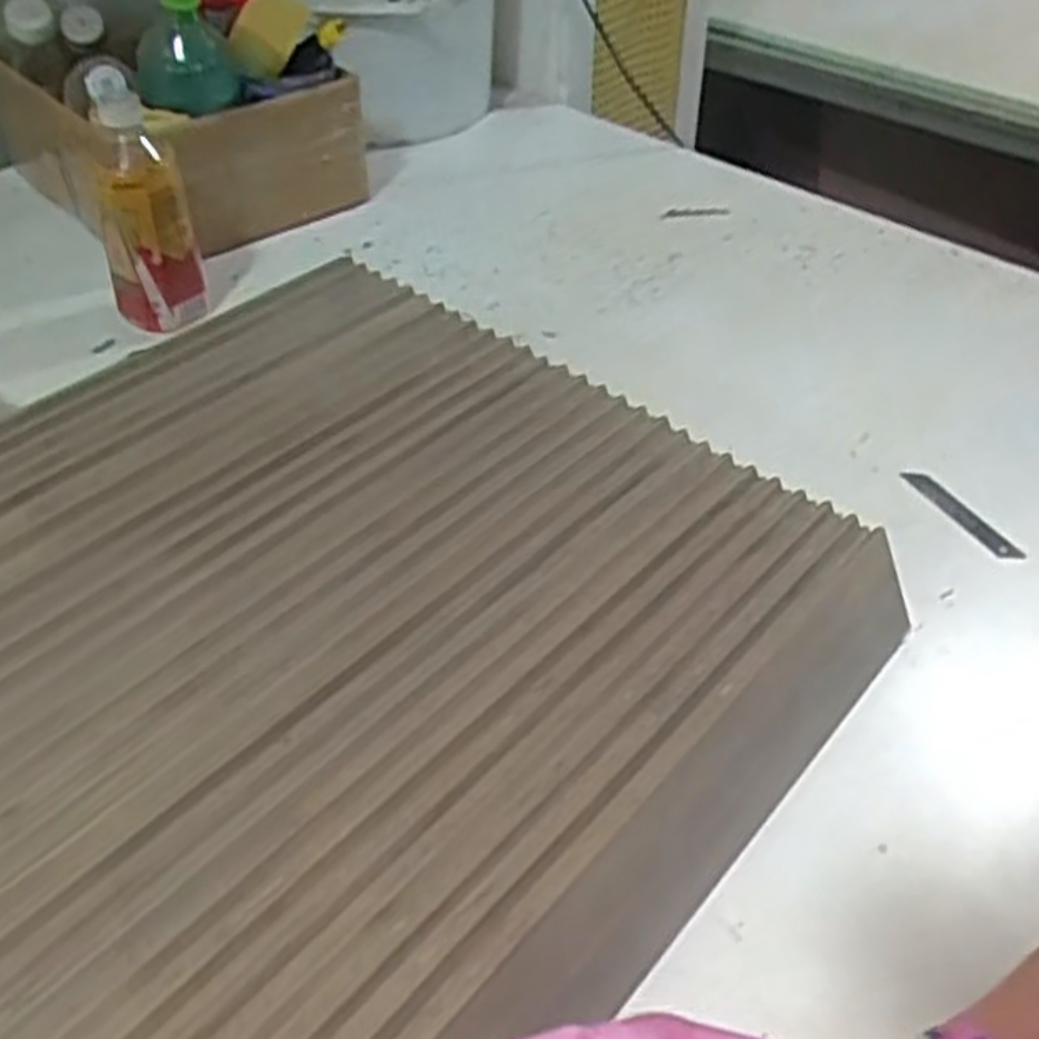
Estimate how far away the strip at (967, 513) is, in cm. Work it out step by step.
Edges: (908, 471), (1017, 560)
Physical span ≈ 9.9 cm
Span in the image = √((1017 − 908)² + (560 − 471)²) = 141 px
Focal length ≈ 1060 px
Distance from the camera = focal length × physical span ÷ span in the image = 1060 × 9.9 ÷ 141 = 74.4 cm
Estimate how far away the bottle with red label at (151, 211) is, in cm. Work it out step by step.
Edges: (122, 89), (173, 331)
Physical span ≈ 19.8 cm
Span in the image = √((173 − 122)² + (331 − 89)²) = 247 px
Distance from the camera = focal length × physical span ÷ span in the image = 1060 × 19.8 ÷ 247 = 85.0 cm
